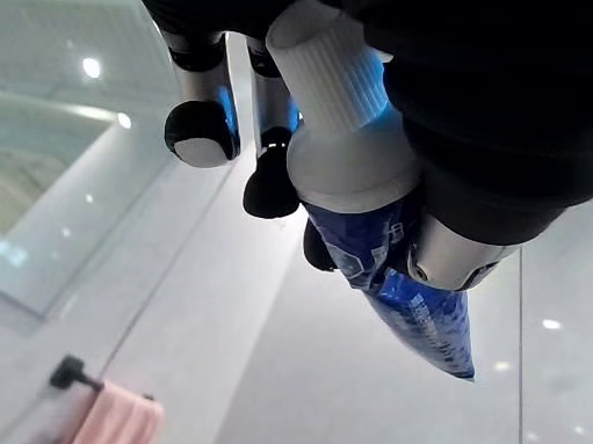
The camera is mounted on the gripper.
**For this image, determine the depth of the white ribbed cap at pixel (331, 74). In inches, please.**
2.8in

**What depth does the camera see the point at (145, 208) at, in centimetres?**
98.0cm

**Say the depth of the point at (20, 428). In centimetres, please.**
58.4cm

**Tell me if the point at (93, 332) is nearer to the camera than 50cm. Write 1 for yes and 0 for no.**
0

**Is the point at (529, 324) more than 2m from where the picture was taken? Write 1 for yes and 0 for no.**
0

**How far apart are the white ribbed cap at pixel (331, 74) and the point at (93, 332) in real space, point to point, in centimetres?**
79.0cm

